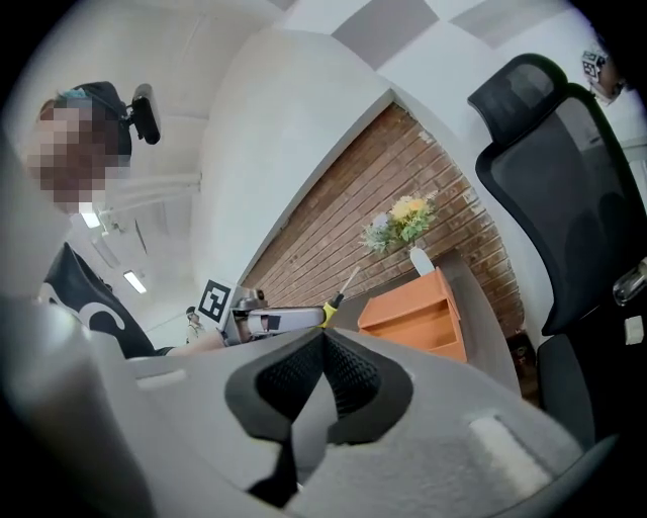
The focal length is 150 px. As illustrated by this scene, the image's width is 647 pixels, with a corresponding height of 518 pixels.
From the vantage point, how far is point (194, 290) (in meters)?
2.949

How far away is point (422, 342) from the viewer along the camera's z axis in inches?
10.92

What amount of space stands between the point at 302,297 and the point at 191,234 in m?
2.798

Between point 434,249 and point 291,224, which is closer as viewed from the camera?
point 434,249

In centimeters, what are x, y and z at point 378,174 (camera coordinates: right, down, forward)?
(25.0, -38.3, 64.8)

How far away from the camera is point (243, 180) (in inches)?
39.60

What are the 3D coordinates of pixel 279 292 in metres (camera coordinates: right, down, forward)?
(-0.436, 0.350, 1.407)

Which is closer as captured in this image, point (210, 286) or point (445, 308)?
point (210, 286)

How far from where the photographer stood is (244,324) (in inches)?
7.52

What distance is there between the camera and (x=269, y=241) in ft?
3.732

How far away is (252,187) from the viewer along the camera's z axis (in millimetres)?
966

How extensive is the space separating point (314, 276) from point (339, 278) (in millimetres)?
199

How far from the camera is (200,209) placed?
5.689ft

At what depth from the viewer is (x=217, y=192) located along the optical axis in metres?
1.300

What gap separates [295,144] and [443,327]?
93.4cm

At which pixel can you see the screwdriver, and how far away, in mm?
(337, 299), 214 mm

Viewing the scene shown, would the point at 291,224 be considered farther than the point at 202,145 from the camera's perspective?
No

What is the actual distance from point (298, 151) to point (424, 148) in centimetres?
58.7
